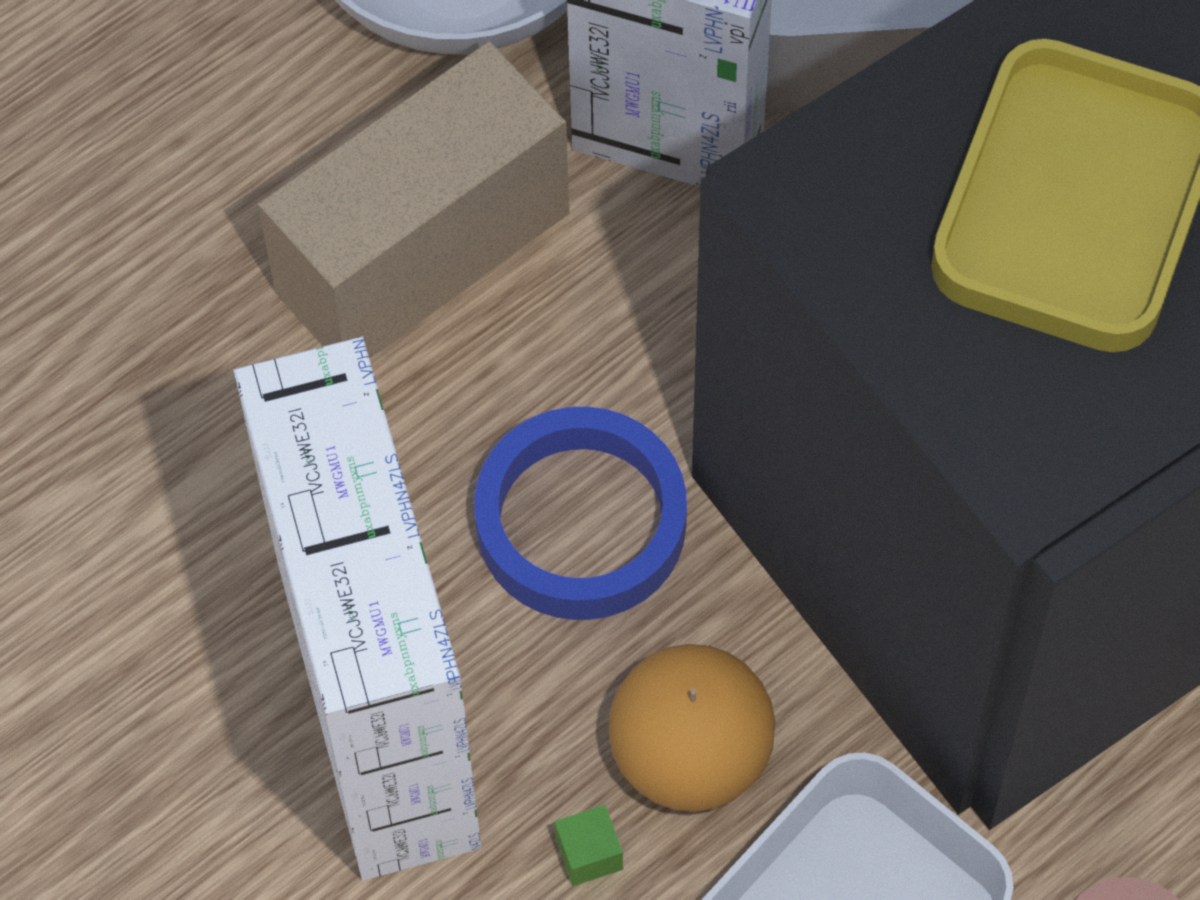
Depth reading at pixel (82,587)?
(A) 8.6 ft (B) 5.5 ft
(B) 5.5 ft
What is the depth value of the tray located at (1074,196)?
(A) 8.5 ft (B) 2.6 ft (C) 4.7 ft (D) 1.5 ft
(C) 4.7 ft
how far is pixel (82,587) from the tray located at (1074,196) in real life
(A) 3.5 ft (B) 0.8 ft (C) 1.7 ft
(C) 1.7 ft
What's the camera depth reading for the box located at (362,606)?
(A) 2.6 ft (B) 4.8 ft (C) 1.5 ft (D) 0.8 ft
(B) 4.8 ft
Report the depth value at the block located at (589,845).
(A) 3.0 ft (B) 5.3 ft
(B) 5.3 ft
